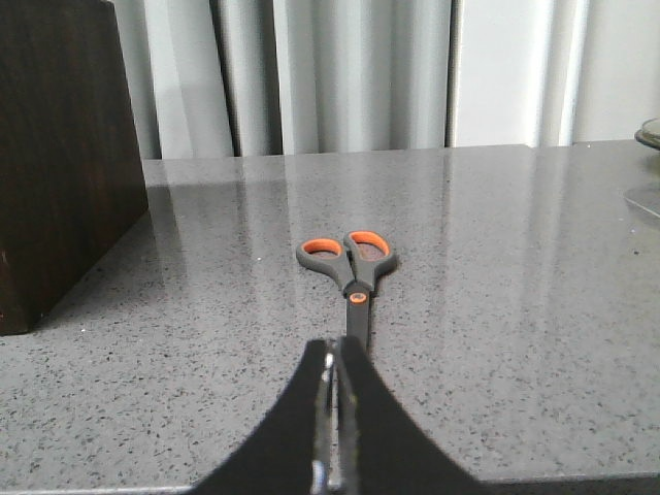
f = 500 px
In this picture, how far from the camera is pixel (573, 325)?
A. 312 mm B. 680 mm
A.
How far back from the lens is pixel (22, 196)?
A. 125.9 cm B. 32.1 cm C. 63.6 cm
B.
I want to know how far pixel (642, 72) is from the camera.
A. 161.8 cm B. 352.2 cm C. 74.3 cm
C.
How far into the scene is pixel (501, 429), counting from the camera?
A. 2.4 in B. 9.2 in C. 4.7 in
B.
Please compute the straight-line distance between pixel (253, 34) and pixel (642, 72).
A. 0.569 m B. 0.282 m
A.
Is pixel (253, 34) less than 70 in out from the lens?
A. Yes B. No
A.
